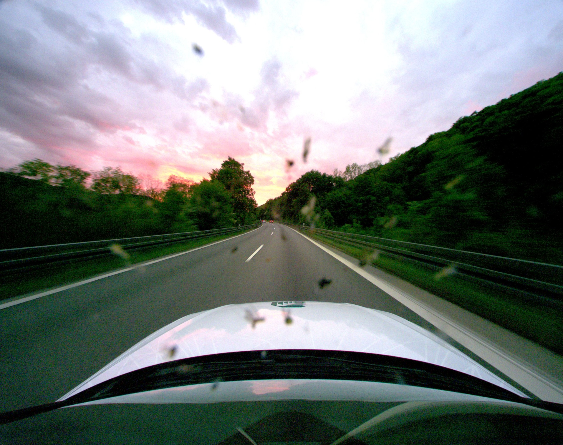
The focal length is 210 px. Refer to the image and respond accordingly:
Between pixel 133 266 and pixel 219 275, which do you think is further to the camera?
pixel 133 266

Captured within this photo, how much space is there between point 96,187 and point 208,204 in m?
56.9

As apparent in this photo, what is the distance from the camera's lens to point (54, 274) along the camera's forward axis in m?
5.84

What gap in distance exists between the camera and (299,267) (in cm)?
725

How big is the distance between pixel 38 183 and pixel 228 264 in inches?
2830

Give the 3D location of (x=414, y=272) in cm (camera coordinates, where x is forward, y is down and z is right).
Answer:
(529, 127, 325)

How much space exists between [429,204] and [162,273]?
2552 cm

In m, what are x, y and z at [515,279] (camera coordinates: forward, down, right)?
(3.16, 0.85, 3.45)

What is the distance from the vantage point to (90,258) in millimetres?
6659

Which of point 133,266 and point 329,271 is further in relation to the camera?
point 133,266

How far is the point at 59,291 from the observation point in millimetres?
4868

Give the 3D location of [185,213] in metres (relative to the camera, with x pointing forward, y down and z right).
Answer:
(24.19, -0.93, -11.48)

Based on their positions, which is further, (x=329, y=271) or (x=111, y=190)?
(x=111, y=190)

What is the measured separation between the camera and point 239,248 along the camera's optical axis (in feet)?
42.0

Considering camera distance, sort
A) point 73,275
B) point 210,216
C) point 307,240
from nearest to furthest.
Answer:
point 73,275 < point 307,240 < point 210,216

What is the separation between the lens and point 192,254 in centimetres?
1049

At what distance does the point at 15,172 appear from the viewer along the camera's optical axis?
47.2 meters

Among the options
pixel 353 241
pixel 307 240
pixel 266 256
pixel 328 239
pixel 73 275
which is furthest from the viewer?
pixel 307 240

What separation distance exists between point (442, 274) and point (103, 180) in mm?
78744

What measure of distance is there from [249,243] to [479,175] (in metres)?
29.3

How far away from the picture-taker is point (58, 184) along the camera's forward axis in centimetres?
4797

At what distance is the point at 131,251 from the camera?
8.47 metres

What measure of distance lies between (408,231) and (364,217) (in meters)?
67.3
